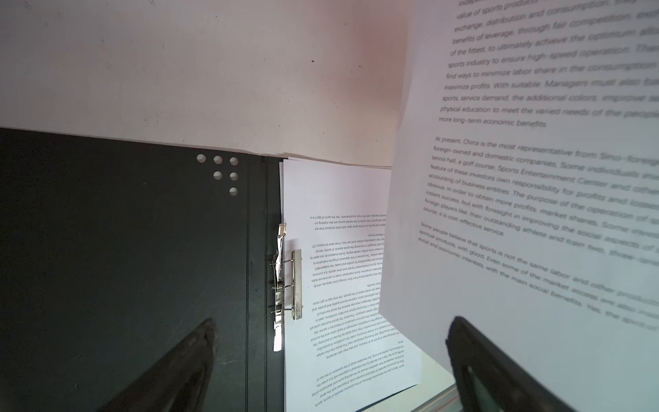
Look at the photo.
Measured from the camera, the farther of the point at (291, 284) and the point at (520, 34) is the point at (291, 284).
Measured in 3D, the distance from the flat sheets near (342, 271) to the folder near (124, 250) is 22 centimetres.
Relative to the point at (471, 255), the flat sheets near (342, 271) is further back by 14 centimetres.
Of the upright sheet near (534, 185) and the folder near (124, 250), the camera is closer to the upright sheet.
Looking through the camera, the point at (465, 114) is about 16 centimetres away.
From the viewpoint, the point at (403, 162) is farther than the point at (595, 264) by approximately 7 centimetres.
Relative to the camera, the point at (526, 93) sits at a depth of 13 centimetres.
